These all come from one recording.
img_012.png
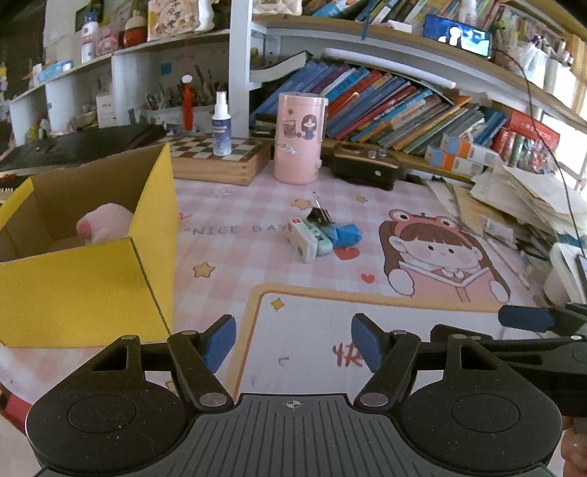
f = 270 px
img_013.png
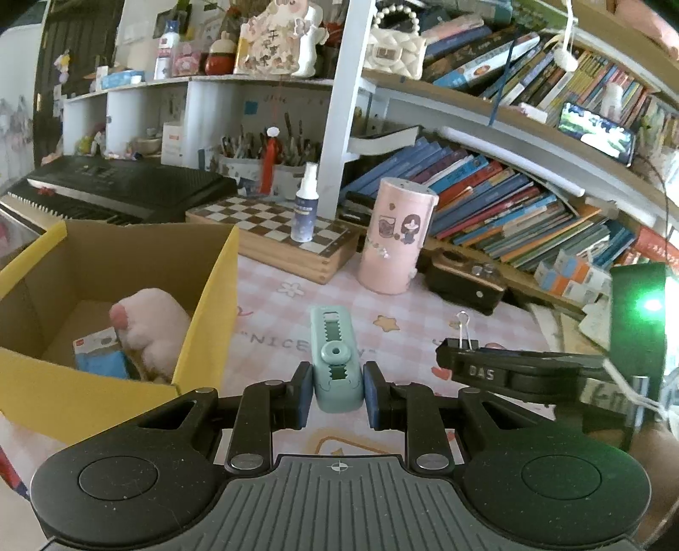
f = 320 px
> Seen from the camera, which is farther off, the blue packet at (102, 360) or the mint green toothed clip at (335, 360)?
The blue packet
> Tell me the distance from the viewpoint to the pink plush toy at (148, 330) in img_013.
23.4 centimetres
